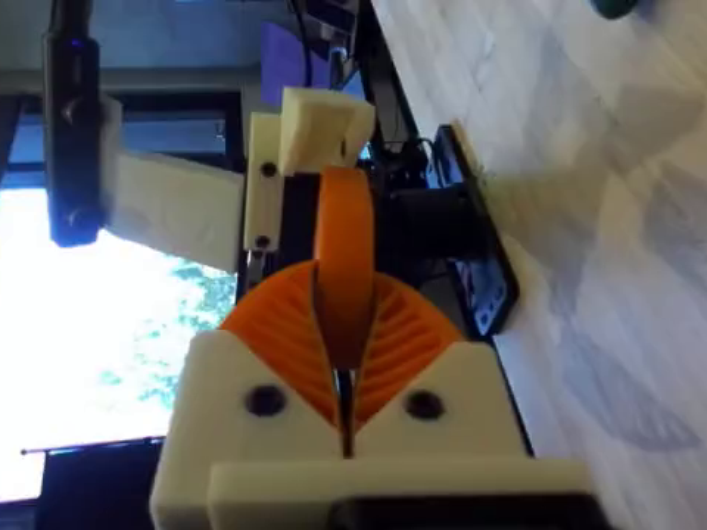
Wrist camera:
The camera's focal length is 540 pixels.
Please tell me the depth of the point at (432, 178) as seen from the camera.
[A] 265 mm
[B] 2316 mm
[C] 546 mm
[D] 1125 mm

C

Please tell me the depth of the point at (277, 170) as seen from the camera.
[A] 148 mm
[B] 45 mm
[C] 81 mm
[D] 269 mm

D

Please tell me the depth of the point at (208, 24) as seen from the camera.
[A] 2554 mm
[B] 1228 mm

A

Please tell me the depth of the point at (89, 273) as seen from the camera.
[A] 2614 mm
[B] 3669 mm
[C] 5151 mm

A

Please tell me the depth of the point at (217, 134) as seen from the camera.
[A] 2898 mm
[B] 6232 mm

A

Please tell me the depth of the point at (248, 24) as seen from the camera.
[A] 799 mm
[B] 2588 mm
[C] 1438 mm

B

